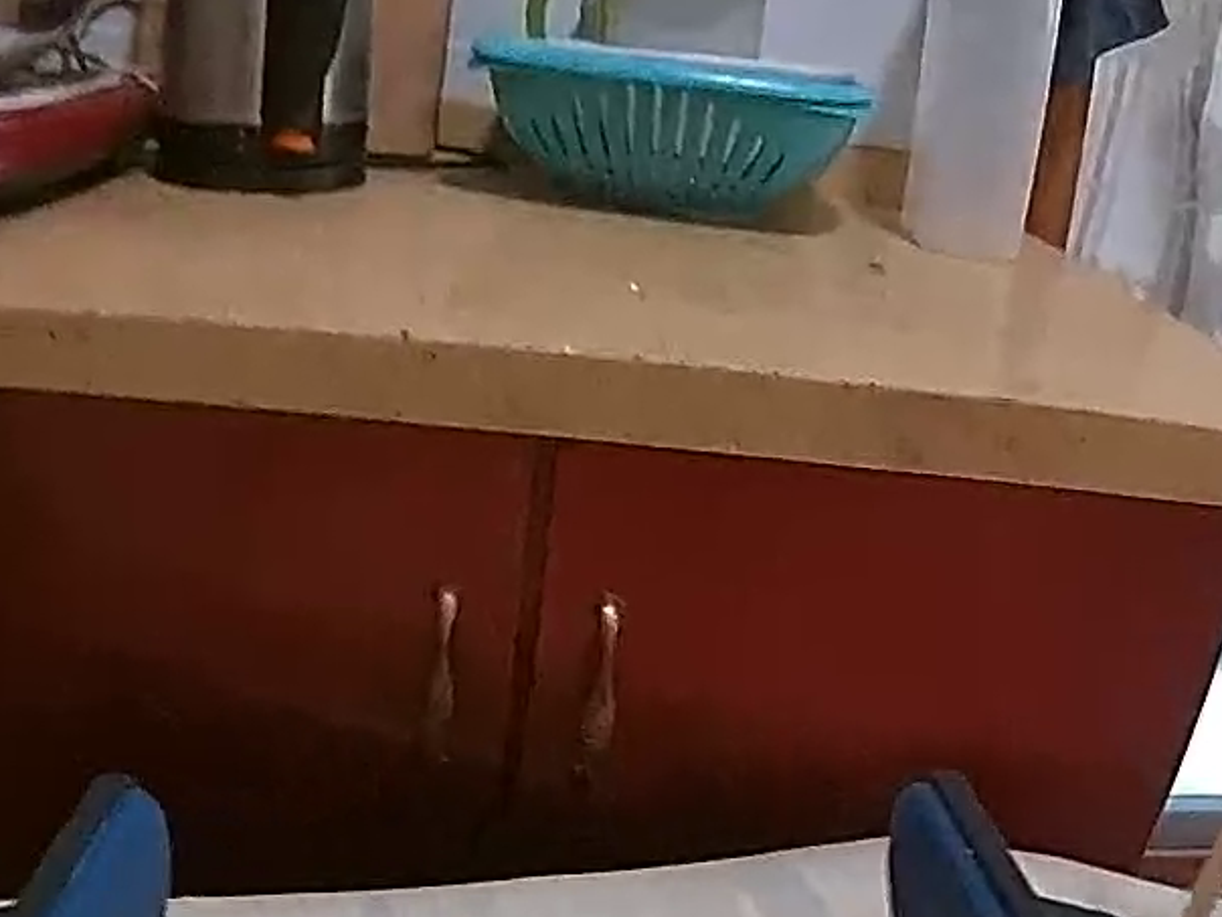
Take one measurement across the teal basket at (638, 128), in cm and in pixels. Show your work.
Actual size ≈ 22.6 cm
Opposite edges: (496, 109), (835, 154)
Size in pixels = √((835 - 496)² + (154 - 109)²) = 342 px
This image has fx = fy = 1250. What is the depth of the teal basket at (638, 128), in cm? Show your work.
Depth = focal length × actual size / size in pixels = 1250 × 22.6 / 342 = 82.6 cm
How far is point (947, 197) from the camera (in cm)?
81.4
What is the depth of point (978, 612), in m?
0.561
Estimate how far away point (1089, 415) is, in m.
0.506
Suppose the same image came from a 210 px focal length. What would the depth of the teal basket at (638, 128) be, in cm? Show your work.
Depth = focal length × actual size / size in pixels = 210 × 22.6 / 342 = 13.9 cm
